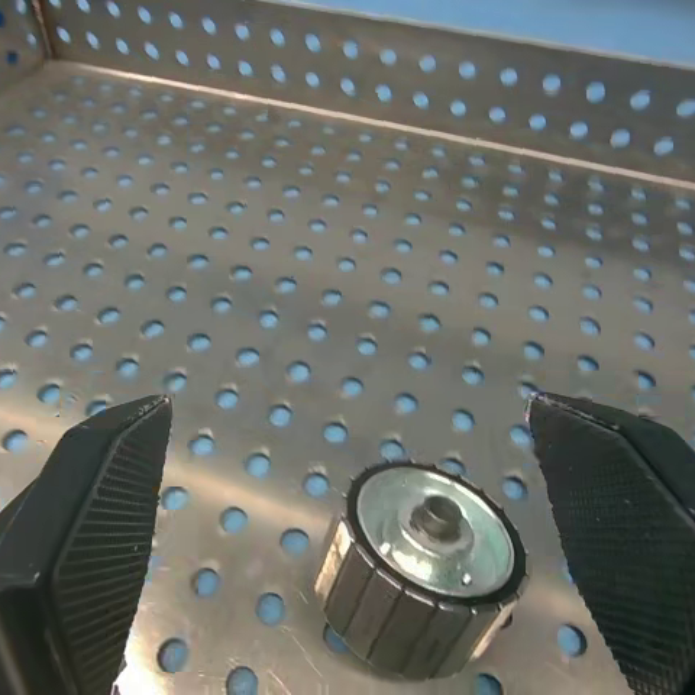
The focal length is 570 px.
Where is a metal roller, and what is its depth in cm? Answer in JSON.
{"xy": [422, 578], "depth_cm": 10.2}
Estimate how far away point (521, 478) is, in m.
0.154
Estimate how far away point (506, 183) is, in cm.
23.9
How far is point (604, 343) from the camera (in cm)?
18.6
